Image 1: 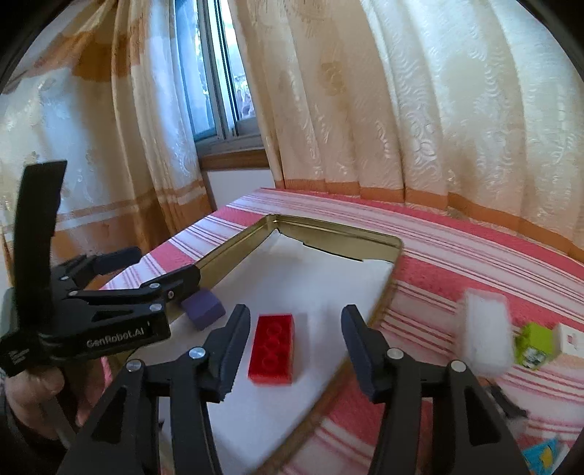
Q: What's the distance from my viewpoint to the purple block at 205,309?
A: 8.6 in
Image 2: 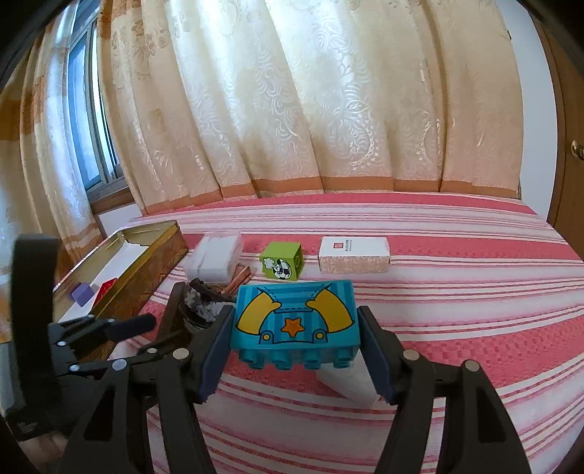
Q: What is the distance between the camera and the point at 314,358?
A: 3.8 in
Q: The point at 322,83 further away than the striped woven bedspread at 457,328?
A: yes
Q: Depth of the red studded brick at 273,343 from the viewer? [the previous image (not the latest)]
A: 6.8 in
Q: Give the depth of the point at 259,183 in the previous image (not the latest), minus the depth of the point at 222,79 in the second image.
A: 12.9 in
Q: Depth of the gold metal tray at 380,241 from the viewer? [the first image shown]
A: 9.4 in
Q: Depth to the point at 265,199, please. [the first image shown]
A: 20.9 in
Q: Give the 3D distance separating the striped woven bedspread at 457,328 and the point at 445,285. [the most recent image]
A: 2.3 in
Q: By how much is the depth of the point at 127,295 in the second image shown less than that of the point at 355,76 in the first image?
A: 3.0 in
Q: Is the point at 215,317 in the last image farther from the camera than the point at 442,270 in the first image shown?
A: no
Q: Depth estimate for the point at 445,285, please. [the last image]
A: 7.8 in
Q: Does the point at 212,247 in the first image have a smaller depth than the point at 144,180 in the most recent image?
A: yes
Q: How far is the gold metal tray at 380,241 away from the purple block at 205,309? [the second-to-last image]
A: 8.1 in
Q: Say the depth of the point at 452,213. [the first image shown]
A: 13.7 in
